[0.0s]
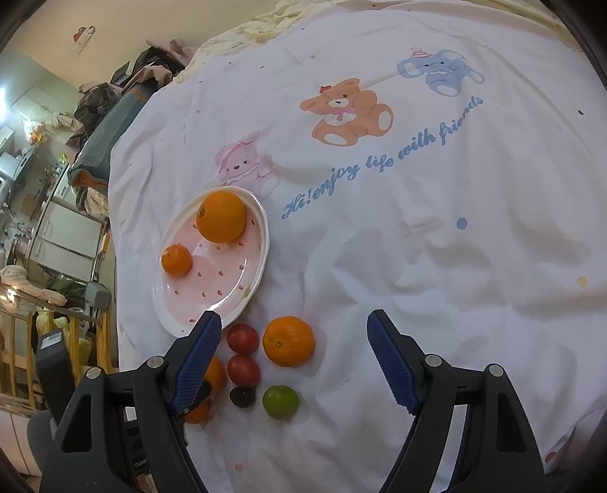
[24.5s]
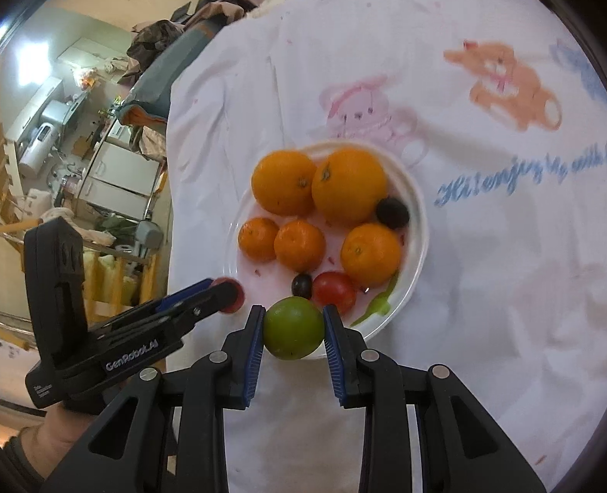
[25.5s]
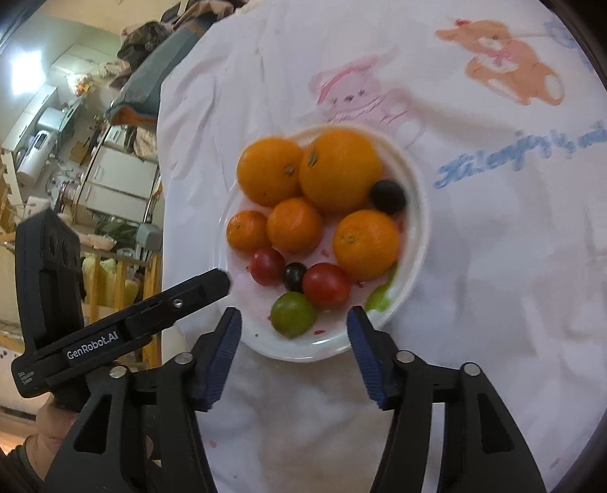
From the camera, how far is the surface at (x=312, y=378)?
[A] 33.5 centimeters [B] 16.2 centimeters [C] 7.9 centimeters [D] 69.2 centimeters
[B] 16.2 centimeters
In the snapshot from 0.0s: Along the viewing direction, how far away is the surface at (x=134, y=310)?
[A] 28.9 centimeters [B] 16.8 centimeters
[A] 28.9 centimeters
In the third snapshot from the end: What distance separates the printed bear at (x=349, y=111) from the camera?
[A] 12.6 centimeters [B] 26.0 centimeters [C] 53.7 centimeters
[B] 26.0 centimeters
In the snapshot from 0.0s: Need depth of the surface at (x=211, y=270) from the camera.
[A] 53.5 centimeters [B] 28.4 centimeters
[B] 28.4 centimeters
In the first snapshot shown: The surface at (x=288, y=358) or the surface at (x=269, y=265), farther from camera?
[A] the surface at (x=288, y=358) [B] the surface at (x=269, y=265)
[B] the surface at (x=269, y=265)
